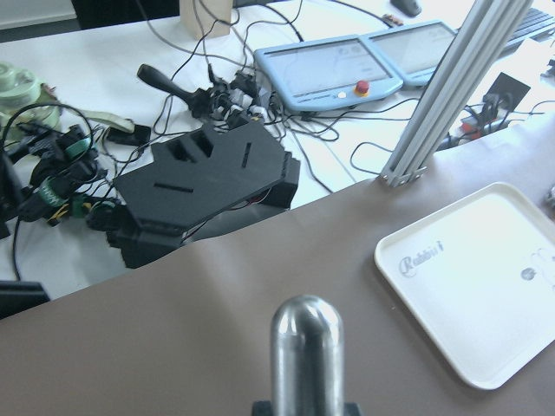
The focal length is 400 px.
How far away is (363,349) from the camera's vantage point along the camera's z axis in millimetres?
483

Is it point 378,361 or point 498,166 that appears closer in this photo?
point 378,361

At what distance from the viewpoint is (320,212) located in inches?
23.34

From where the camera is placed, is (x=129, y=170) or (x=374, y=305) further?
(x=129, y=170)

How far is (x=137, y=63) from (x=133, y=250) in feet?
1.705

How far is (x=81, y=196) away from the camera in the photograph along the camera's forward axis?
24.17 inches

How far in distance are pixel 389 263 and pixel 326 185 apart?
0.818 ft

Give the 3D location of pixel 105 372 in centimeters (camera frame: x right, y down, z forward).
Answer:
(-18.1, 17.0, 42.2)

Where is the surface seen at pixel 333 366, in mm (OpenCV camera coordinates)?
(16, 45, 117)

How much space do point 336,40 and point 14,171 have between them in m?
0.763

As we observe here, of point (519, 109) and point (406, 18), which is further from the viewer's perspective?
point (406, 18)

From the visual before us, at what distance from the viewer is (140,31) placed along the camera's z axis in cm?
95.3

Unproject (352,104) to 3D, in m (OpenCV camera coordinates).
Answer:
(0.162, -0.231, 0.879)

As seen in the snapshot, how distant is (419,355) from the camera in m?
0.490

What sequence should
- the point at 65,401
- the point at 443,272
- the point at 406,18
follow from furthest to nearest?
the point at 406,18, the point at 443,272, the point at 65,401

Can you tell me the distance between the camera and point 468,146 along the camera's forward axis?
0.738 metres

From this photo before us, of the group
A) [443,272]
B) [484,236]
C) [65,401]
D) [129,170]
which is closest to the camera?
[65,401]

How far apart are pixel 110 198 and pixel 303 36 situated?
68.1 cm

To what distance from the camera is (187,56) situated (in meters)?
0.925

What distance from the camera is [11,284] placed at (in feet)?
1.389

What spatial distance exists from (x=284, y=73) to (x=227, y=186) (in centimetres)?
43.3

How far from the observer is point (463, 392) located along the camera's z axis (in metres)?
0.473

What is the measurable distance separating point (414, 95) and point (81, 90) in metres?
0.747
